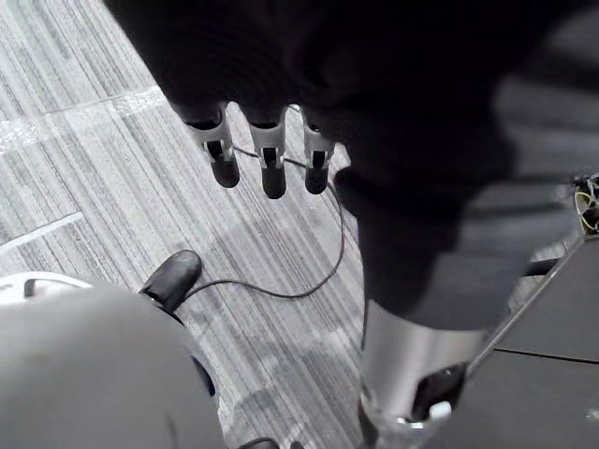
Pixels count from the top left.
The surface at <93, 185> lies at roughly 22in from the camera.
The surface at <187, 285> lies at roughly 21in from the camera.
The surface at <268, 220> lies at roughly 26in from the camera.
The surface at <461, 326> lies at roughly 2in from the camera.
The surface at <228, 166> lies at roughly 7in from the camera.
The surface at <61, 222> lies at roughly 21in from the camera.
